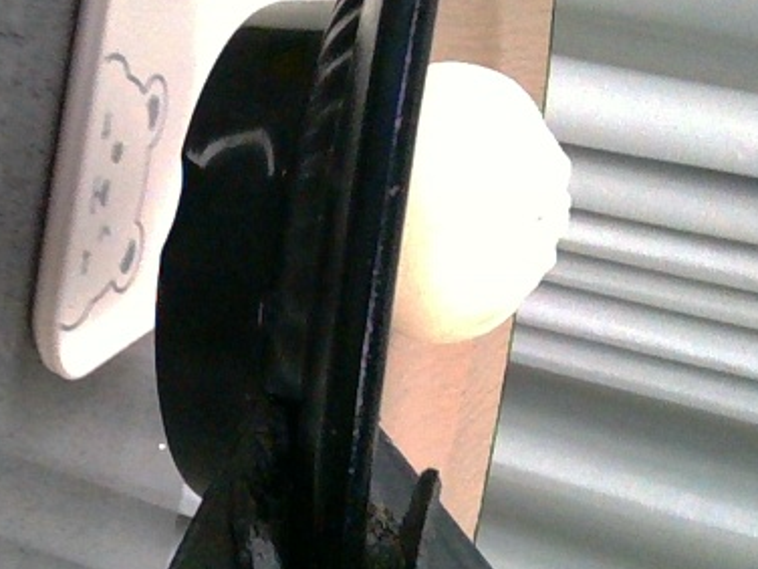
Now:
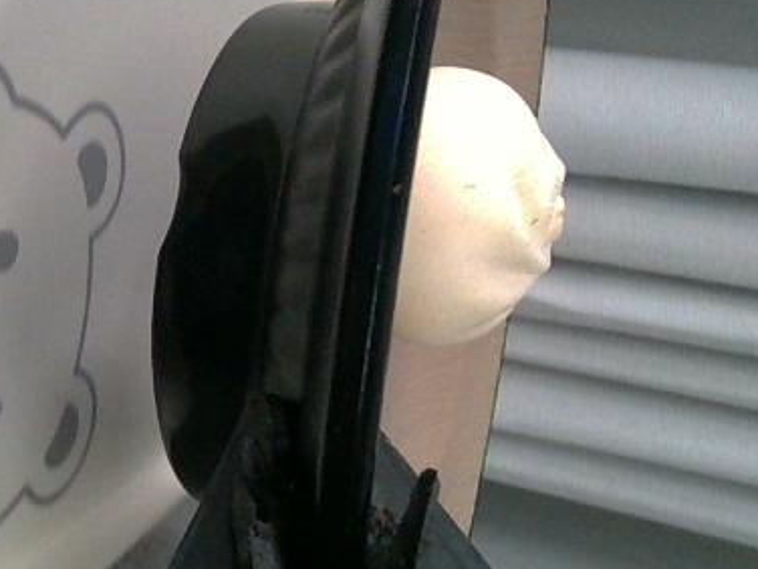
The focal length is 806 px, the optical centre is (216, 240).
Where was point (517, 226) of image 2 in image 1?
moved
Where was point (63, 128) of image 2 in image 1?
[143, 87]
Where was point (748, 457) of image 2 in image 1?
[534, 309]
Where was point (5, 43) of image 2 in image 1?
[129, 50]
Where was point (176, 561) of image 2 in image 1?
on the gripper
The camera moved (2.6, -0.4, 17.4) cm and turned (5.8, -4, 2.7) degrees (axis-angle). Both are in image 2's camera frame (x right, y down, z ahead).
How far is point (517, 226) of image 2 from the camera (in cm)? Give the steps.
Same point in image 1: it moved, so can't triangulate
Depth by eye ≈ 14.1 cm
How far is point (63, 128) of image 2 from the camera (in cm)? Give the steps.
Same point in image 1: (143, 87)
Lens distortion: small
Without the rotation = (143, 87) rotated by (-5.8, 4, -2.7) degrees = (195, 173)
Shift in x = 195 − 63 = 132 px
Pixels from centre = 195 − 216 = -21 px
Depth = (focal length × move right − pixels from centre × move ahead) ÷ shift = (806 × 2.6 − (-21) × 17.4) ÷ 132 = (2095.6 − (-365.4)) ÷ 132 = 2461 ÷ 132 = 18.6 cm
